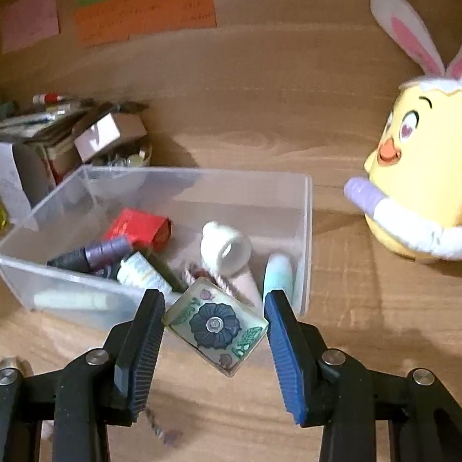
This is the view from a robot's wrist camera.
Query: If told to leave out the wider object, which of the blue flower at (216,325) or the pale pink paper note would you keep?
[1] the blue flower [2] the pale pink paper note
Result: 1
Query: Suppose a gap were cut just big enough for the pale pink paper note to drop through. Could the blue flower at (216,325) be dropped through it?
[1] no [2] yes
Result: 2
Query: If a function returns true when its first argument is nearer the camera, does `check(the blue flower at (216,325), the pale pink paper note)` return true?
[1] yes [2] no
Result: 1
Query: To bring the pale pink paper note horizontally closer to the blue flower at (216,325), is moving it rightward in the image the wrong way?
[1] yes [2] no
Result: 2
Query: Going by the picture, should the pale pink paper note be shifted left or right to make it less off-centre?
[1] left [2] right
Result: 2
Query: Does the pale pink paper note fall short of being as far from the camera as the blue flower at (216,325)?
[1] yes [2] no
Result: 2
